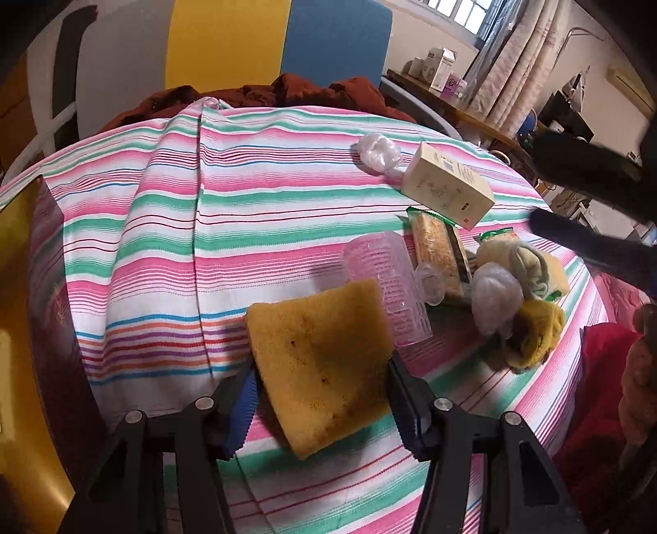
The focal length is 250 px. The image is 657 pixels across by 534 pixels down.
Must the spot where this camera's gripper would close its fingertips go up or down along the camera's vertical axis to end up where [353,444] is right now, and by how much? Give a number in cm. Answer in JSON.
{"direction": "down", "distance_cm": 4.6}

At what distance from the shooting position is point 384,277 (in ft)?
0.431

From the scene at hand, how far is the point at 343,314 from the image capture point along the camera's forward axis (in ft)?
0.348

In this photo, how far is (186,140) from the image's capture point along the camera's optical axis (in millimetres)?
208

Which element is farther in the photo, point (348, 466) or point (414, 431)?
point (348, 466)

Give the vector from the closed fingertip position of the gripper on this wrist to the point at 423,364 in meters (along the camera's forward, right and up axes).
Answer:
(0.018, 0.064, -0.015)

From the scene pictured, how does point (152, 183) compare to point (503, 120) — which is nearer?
point (152, 183)

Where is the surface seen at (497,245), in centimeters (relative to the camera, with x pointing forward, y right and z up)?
(17.8, 15.1, 3.6)

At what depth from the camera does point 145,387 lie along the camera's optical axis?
97 millimetres

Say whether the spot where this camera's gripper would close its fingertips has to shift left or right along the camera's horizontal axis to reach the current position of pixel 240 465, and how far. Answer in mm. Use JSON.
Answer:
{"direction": "left", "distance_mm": 39}

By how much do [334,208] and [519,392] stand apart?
8.88 inches

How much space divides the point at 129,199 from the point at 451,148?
1.567ft

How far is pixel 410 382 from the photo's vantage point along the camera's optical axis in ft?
0.285

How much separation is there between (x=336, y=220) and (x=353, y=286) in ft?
0.335

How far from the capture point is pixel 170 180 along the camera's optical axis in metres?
0.170

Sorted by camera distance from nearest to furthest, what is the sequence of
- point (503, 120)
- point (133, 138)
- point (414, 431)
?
point (414, 431) < point (133, 138) < point (503, 120)

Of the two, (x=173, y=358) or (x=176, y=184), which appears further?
(x=176, y=184)

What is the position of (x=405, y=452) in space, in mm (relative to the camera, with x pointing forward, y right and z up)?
(113, 46, -92)

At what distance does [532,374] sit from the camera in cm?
16.3

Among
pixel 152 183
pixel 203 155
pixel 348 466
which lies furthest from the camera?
pixel 203 155

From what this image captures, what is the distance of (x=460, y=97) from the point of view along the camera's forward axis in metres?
0.945

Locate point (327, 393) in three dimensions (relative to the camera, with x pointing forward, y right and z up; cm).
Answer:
(9.6, 0.2, -4.3)

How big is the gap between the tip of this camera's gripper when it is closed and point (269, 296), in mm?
46

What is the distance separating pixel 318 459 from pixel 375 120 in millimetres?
430

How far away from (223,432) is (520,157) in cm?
190.3

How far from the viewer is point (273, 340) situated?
0.097 meters

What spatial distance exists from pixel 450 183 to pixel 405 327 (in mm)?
178
